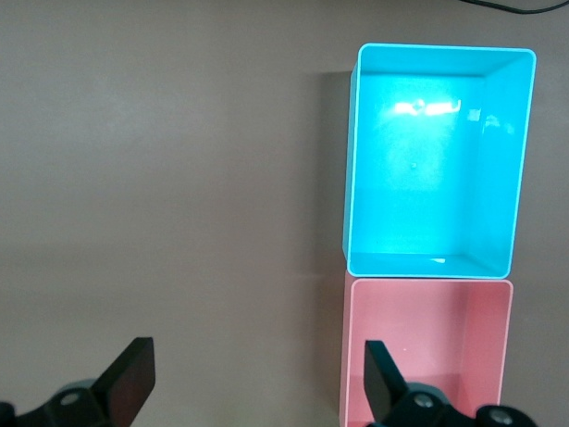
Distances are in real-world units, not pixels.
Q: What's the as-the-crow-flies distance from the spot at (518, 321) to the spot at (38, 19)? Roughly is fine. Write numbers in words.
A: Thirty-seven inches.
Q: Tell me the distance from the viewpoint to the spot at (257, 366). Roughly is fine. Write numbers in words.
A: Twenty-five inches.
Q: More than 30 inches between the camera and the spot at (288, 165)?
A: No.
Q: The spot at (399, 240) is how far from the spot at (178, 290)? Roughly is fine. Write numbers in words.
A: Fifteen inches.
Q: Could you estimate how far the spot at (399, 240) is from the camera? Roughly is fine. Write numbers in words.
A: Twenty-four inches.
